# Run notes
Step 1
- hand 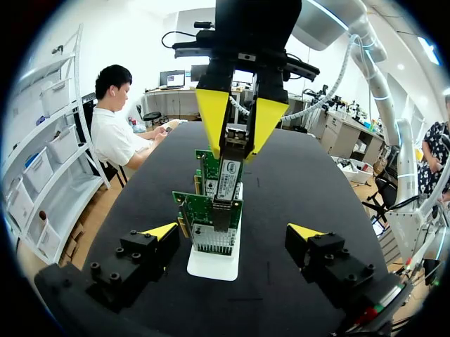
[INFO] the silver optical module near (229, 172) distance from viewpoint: 11 cm
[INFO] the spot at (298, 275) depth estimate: 19 cm
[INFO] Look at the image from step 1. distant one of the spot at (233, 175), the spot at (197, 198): the spot at (197, 198)
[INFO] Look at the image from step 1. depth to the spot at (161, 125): 107 cm
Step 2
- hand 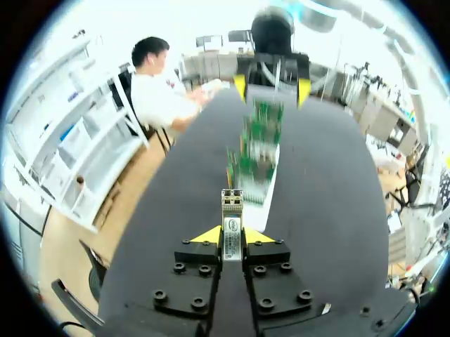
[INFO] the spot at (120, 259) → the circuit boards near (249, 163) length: 35 cm
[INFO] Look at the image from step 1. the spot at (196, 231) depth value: 16 cm
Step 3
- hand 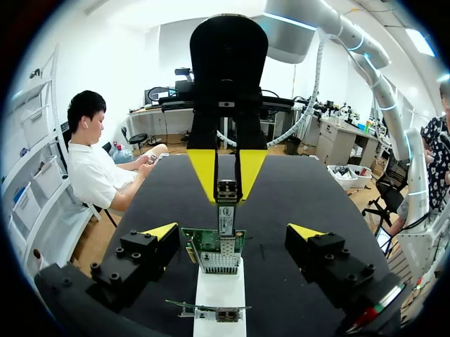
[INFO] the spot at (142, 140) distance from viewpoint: 186 cm
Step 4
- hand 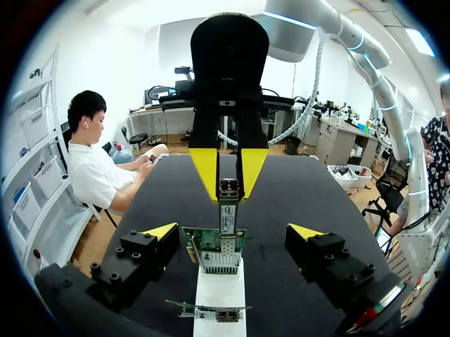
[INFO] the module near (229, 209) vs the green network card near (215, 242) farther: the green network card
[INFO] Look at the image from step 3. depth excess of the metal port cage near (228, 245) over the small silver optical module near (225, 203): 3 cm
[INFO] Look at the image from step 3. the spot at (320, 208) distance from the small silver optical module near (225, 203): 35 cm
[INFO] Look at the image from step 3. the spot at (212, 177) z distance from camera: 13 cm
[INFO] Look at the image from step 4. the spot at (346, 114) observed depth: 208 cm
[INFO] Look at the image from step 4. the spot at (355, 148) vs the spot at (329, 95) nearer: the spot at (355, 148)
